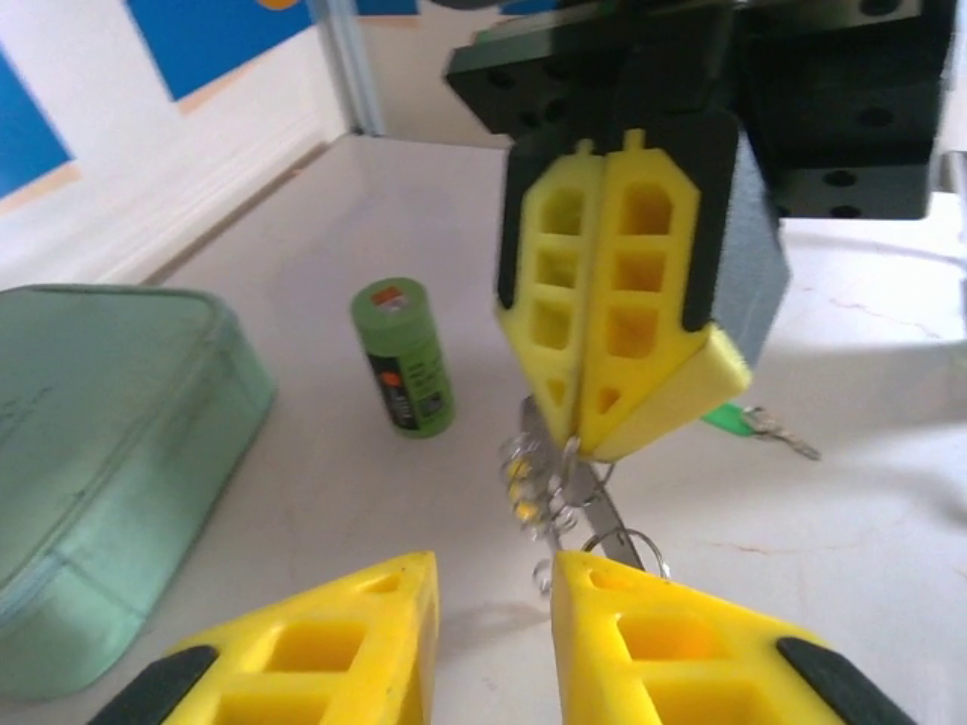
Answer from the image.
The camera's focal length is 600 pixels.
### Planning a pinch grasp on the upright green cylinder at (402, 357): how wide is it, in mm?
I'd estimate 46 millimeters.

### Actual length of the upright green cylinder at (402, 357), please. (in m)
My estimate is 0.113 meters.

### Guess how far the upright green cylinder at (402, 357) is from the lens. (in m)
Roughly 0.368 meters from the viewpoint.

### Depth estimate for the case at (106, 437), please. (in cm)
Estimated at 33.9 centimeters.

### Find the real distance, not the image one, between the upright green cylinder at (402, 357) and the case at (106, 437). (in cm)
That's roughly 17.6 centimeters.

